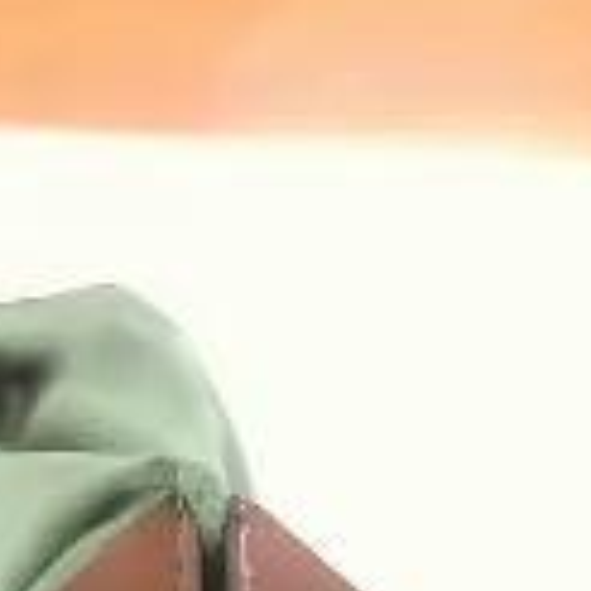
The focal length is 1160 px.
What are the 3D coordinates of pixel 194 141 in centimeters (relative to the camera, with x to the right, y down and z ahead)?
(-4.9, -7.4, 55.9)

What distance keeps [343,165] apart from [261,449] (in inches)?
5.88

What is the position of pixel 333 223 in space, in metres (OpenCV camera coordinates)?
(0.018, -0.035, 0.563)

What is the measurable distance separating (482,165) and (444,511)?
0.179m

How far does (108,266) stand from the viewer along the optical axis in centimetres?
52.6

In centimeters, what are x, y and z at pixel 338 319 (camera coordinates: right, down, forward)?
(2.0, 1.1, 54.7)

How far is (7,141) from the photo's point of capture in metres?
0.534

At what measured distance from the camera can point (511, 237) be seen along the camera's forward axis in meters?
0.585

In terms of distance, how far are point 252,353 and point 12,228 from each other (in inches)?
4.85

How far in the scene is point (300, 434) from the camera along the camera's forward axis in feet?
1.718

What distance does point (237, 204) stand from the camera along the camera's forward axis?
21.77 inches

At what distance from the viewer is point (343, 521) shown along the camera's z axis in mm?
515

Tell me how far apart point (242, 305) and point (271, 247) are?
1.30 inches

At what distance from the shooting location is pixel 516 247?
1.917 feet

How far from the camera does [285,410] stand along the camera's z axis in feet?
1.725

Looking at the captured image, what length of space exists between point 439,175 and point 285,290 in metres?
0.104

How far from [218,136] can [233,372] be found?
0.387 ft

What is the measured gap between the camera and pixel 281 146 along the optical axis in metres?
0.568
